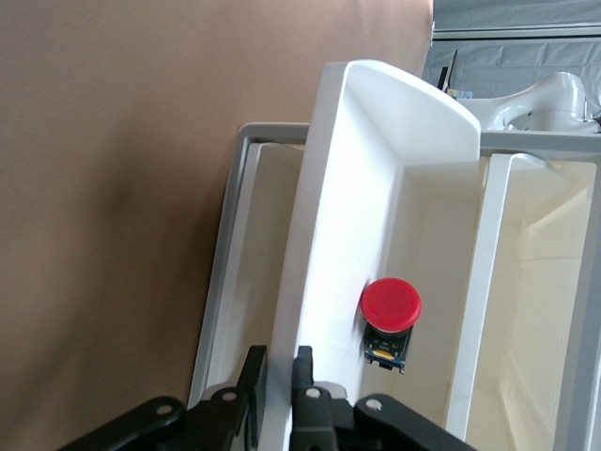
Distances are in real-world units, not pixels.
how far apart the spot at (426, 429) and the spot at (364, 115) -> 166 millimetres
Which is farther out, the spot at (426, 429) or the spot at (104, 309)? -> the spot at (104, 309)
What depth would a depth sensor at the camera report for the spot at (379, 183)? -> 257 millimetres
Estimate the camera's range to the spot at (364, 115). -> 212 millimetres
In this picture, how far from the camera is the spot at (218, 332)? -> 323 millimetres
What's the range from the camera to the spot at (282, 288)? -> 156 millimetres
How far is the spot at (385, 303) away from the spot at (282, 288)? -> 106 millimetres
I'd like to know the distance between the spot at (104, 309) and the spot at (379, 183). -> 204 millimetres
